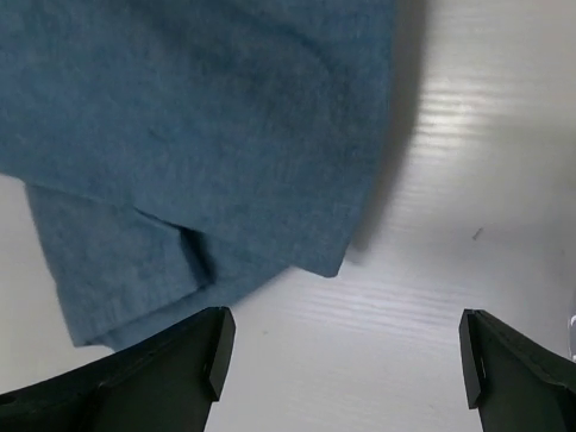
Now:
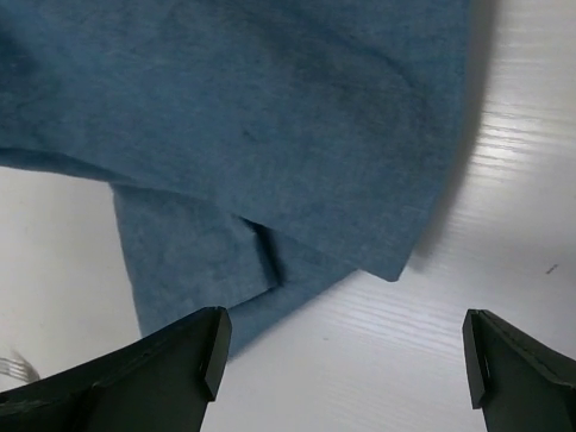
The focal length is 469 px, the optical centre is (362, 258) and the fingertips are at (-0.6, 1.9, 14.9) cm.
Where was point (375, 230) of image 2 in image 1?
[306, 228]
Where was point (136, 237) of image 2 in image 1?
[54, 231]
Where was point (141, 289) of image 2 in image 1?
[65, 287]
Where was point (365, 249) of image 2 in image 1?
[298, 248]
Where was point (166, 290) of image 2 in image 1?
[91, 288]
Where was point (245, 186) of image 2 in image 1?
[162, 188]
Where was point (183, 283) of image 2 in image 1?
[108, 281]
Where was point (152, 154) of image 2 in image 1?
[56, 158]
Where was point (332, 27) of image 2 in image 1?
[238, 2]
